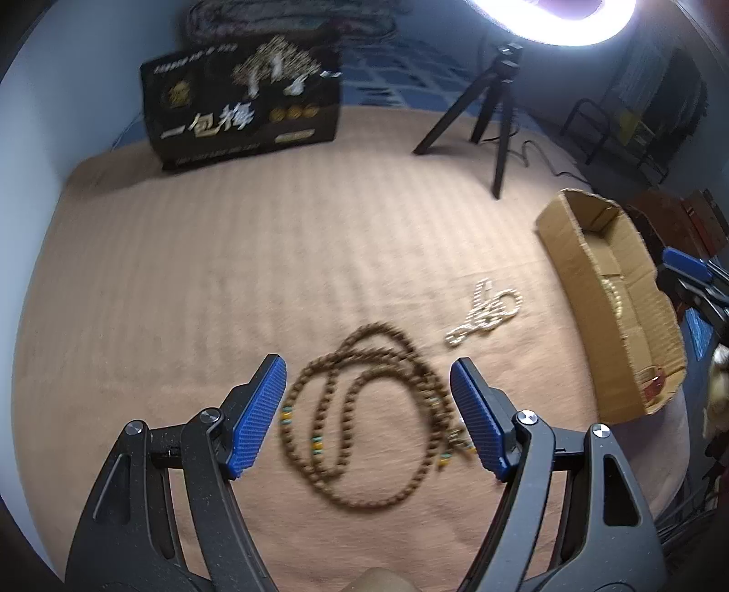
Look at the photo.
Question: is the tan blanket at 228,273 further away than 30 centimetres from cam
Yes or no?
Answer: no

Question: What distance separates pixel 375,296 from the camera?
Answer: 22.8 centimetres

Question: From where this photo was taken, how far away is pixel 182,271?
Answer: 21.4 centimetres

Question: Where along the depth axis is pixel 477,495, counting from the camera?
Answer: 15.4 centimetres

